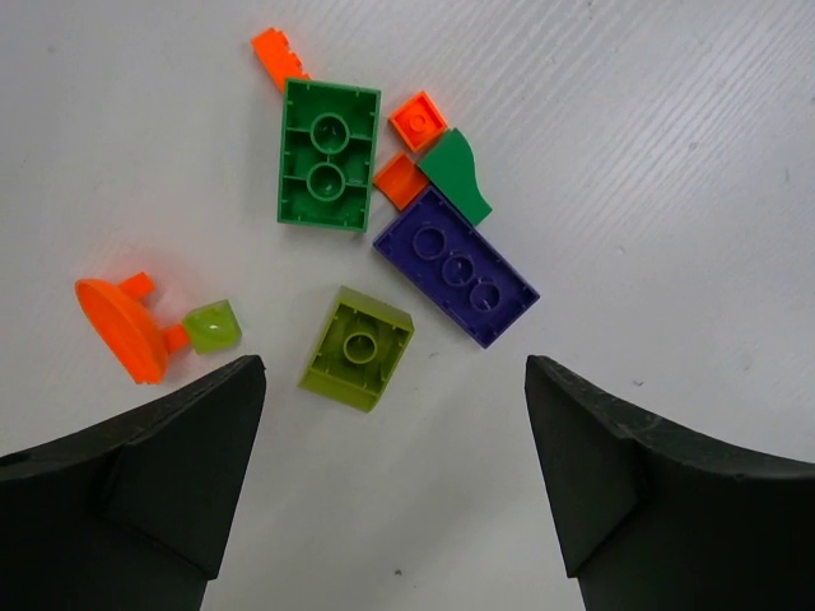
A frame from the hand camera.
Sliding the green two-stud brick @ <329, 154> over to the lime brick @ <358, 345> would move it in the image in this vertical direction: down.
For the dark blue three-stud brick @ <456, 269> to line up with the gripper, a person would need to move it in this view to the left.
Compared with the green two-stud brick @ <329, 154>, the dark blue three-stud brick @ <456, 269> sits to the right in the photo.
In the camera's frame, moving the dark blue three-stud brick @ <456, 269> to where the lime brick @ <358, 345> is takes 4 cm left, 3 cm down and 0 cm back.
